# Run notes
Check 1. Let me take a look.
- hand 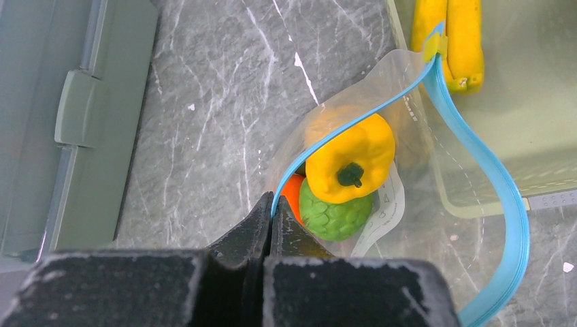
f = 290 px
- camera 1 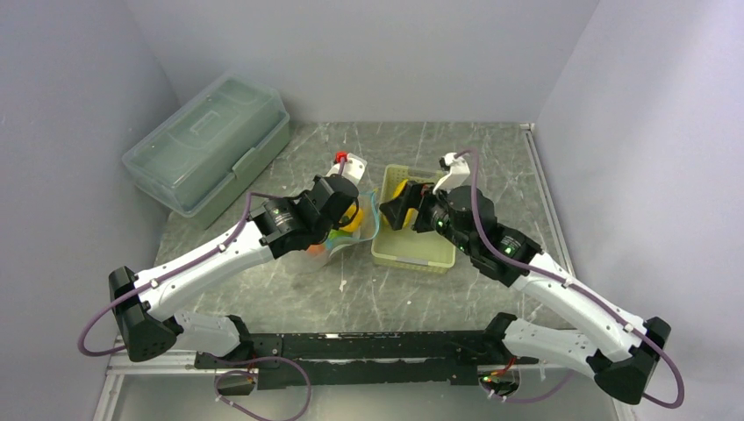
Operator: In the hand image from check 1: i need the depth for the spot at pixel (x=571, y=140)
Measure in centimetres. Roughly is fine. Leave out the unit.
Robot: 31
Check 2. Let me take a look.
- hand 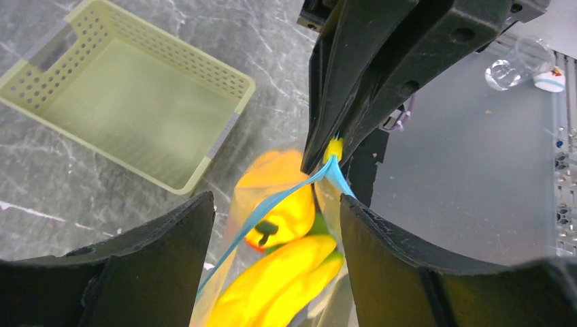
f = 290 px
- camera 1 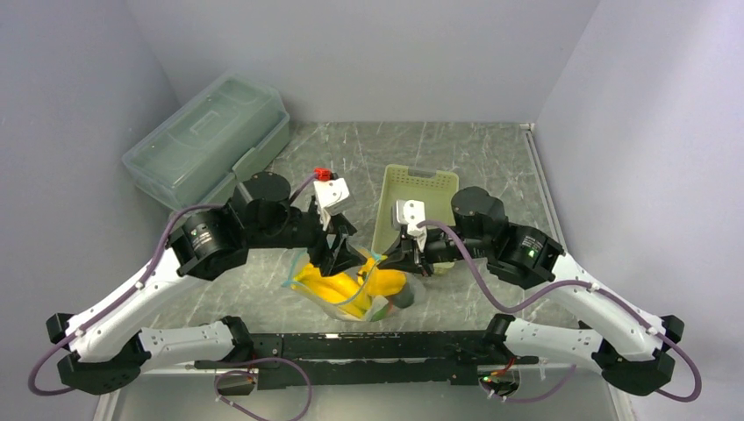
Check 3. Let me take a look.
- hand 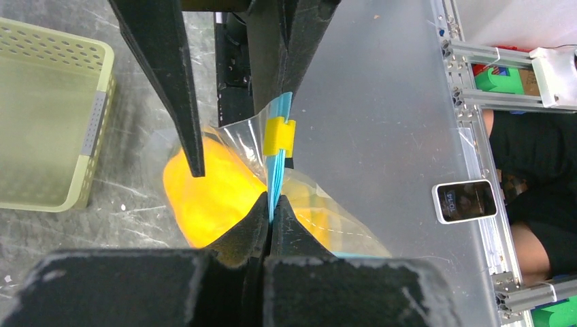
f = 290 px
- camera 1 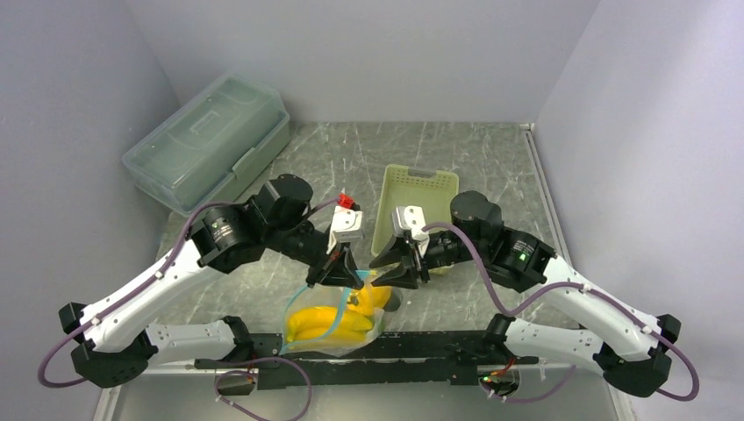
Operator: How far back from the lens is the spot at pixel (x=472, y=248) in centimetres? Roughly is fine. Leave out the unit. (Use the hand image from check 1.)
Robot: 33
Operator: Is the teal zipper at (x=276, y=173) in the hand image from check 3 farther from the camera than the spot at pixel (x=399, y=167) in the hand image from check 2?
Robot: No
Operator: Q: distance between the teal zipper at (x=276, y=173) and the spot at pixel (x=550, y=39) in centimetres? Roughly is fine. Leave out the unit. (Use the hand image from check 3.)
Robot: 207
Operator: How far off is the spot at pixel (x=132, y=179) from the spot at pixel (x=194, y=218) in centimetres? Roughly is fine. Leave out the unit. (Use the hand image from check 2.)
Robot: 40
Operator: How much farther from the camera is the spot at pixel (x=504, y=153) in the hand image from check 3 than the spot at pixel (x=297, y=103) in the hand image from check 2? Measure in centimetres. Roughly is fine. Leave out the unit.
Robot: 25
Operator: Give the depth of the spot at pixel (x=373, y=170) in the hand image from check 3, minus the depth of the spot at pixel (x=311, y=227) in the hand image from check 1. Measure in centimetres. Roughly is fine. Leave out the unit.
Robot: 27
